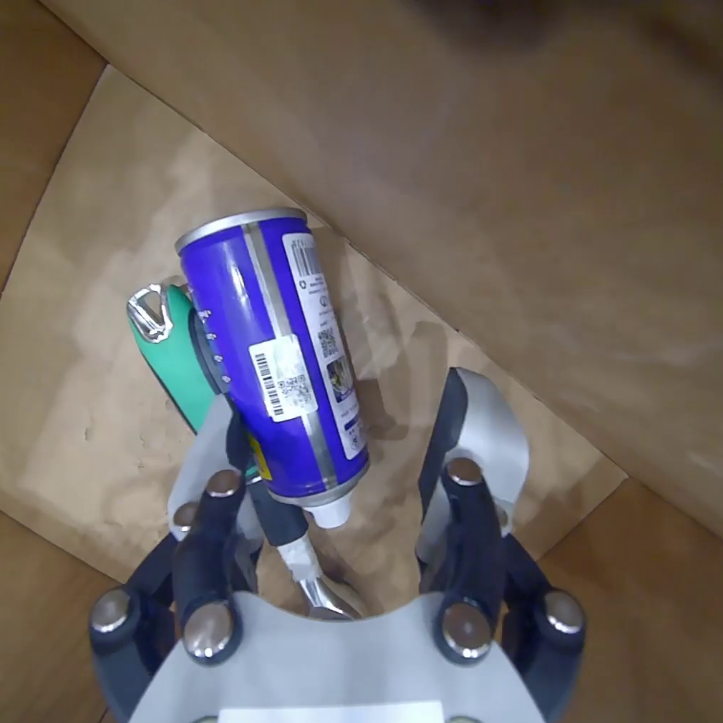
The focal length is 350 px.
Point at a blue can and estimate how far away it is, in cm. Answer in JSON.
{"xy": [251, 268], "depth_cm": 10.3}
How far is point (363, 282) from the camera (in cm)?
14.6
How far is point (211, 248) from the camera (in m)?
0.101
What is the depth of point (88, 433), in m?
0.165
